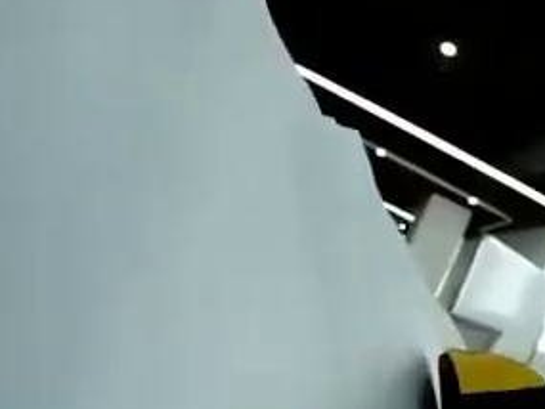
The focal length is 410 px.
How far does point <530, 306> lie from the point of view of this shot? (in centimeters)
roughly 206.0 centimeters
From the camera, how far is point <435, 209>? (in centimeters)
roughly 580.2 centimeters
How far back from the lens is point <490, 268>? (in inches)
roughly 74.4 inches
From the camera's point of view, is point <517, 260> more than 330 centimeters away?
no
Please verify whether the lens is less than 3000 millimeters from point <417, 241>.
no
